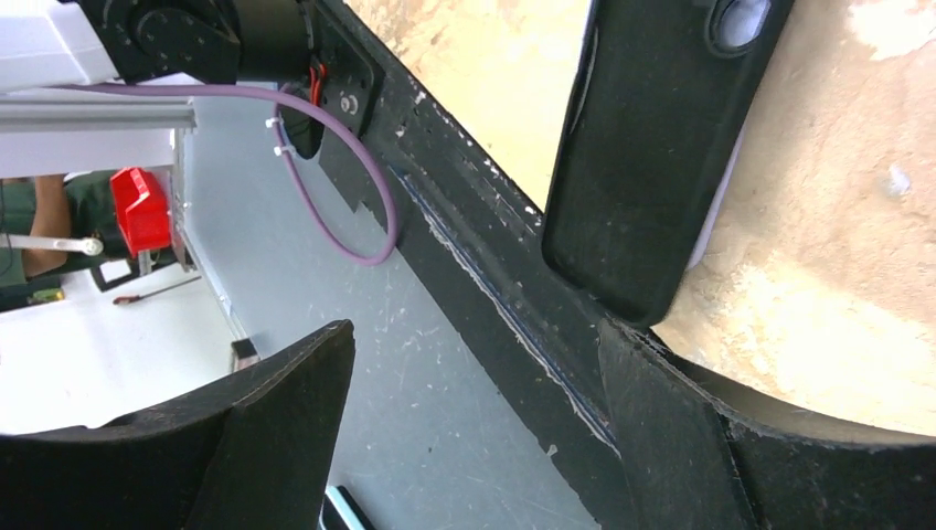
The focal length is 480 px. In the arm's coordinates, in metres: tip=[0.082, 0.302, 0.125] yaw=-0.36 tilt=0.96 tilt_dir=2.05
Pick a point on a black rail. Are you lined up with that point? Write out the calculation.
Black rail: pixel (486, 287)
Where the gripper would land if lowered vertically: (629, 296)
Offset right in the picture ~ -0.105 m
Offset up in the picture ~ -0.019 m
Picture right, in the arm's axes = (cos(yaw), sin(yaw)) = (cos(-0.36), sin(-0.36)) = (0.936, -0.352)
Picture up, in the arm's axes = (-sin(yaw), cos(yaw)) = (0.352, 0.936)
Move = offset right * picture right + offset up * picture up = -0.105 * (0.936, -0.352) + (-0.019) * (0.352, 0.936) = (-0.105, 0.019) m
New position = tip + move = (0.082, 0.302) + (-0.105, 0.019) = (-0.023, 0.321) m
Distance to move = sqrt((-0.105)**2 + 0.019**2) = 0.107 m
Lined up (within 0.02 m)? 0.107 >= 0.02, so no
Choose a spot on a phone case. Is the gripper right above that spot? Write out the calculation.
Phone case: pixel (650, 155)
Where the gripper would land if lowered vertically: (629, 296)
Offset right in the picture ~ 0.001 m
Offset up in the picture ~ 0.061 m
Picture right, in the arm's axes = (cos(yaw), sin(yaw)) = (cos(-0.36), sin(-0.36)) = (0.936, -0.352)
Picture up, in the arm's axes = (-sin(yaw), cos(yaw)) = (0.352, 0.936)
Move = offset right * picture right + offset up * picture up = 0.001 * (0.936, -0.352) + 0.061 * (0.352, 0.936) = (0.022, 0.057) m
New position = tip + move = (0.082, 0.302) + (0.022, 0.057) = (0.104, 0.359) m
Distance to move = sqrt(0.022**2 + 0.057**2) = 0.061 m
Lined up (within 0.02 m)? 0.061 >= 0.02, so no
